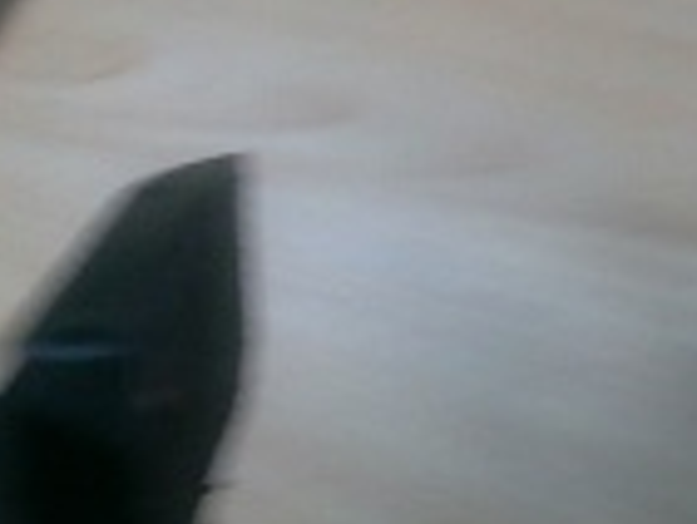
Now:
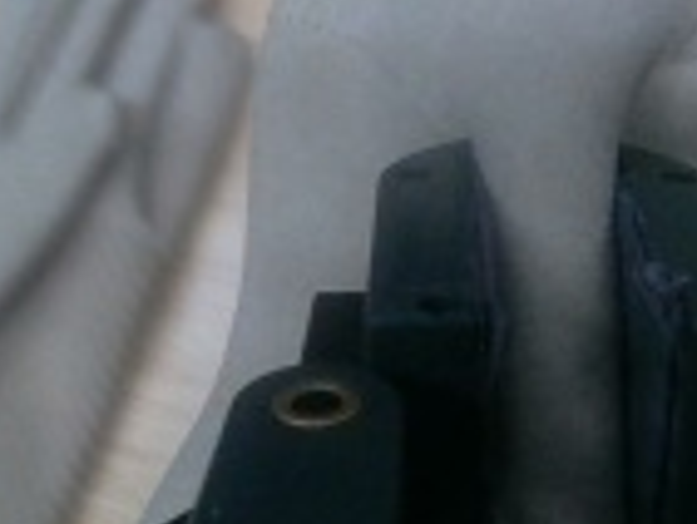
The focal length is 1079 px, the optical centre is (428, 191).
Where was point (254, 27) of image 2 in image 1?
out of view
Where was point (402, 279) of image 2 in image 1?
on the gripper
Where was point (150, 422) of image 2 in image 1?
out of view
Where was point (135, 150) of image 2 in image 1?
out of view
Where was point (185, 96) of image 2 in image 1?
out of view
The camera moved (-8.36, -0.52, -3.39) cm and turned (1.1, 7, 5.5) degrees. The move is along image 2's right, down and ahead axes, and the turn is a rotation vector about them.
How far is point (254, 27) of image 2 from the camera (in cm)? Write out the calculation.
In image 1: out of view, so can't triangulate
Depth by eye ≈ 27.6 cm
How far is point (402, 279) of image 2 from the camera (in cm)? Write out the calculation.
In image 1: it moves with the camera, so can't triangulate
Depth by eye ≈ 8.0 cm
